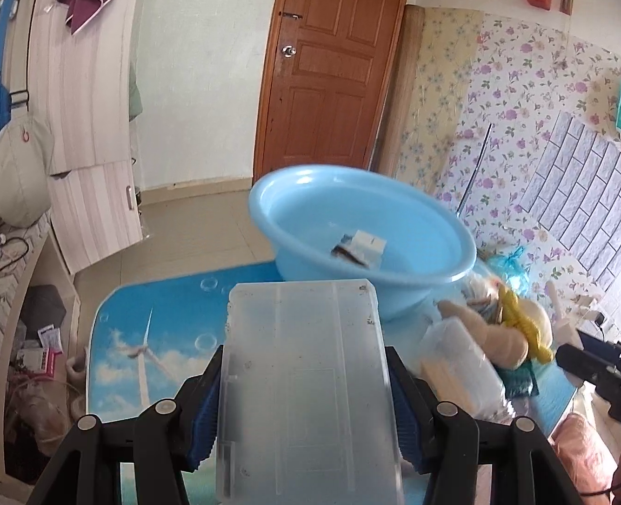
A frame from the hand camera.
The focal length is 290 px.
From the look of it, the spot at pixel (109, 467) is 46 mm from the camera.
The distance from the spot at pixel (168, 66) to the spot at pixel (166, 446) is 1582 mm.
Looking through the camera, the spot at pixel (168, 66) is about 1082 mm away.
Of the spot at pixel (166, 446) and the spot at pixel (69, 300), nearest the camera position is the spot at pixel (166, 446).
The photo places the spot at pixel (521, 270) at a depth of 1130 mm.
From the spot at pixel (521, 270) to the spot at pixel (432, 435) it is 1470 mm.
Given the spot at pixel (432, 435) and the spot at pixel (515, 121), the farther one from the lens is the spot at pixel (515, 121).
